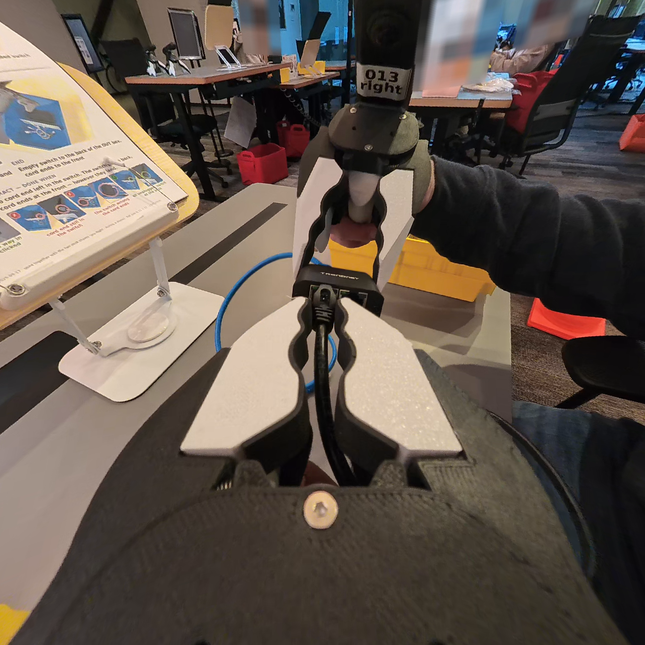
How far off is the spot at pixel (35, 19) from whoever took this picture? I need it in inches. about 157.1 in
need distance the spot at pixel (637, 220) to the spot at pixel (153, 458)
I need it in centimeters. about 40.5 cm
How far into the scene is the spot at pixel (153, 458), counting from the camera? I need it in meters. about 0.061 m
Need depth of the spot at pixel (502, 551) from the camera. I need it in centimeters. about 4.4 cm
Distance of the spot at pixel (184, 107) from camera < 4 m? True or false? true
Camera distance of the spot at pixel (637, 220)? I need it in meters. about 0.254 m
